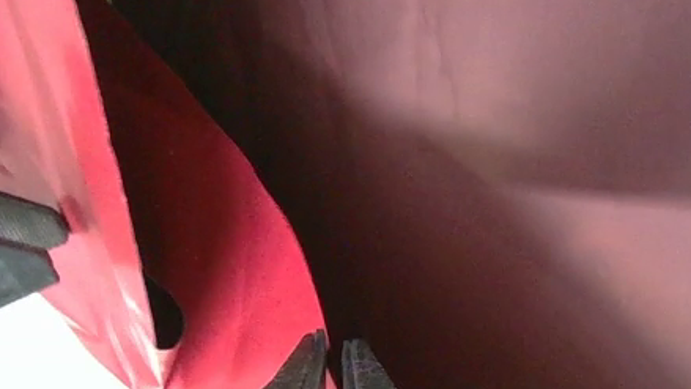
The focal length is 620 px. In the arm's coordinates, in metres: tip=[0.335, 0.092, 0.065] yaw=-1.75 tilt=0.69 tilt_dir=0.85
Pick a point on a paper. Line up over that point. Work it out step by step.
Paper: at (240, 273)
Going straight down, the gripper lands at: (435, 261)
Gap right in the image ≈ -0.061 m
Gap up in the image ≈ -0.015 m
Image right, in the arm's axes = (cos(yaw), sin(yaw)) = (cos(-1.75), sin(-1.75)) = (-0.178, -0.984)
Image up, in the arm's axes = (-sin(yaw), cos(yaw)) = (0.984, -0.178)
Move = gap right × image right + gap up × image up = -0.061 × (-0.178, -0.984) + (-0.015) × (0.984, -0.178) = (-0.004, 0.063) m
Goal = tip + move = (0.335, 0.092) + (-0.004, 0.063) = (0.331, 0.155) m
Distance to move = √((-0.004)² + 0.063²) = 0.063 m
Lined up before moving (within 0.02 m)? 0.063 ≥ 0.02, so no
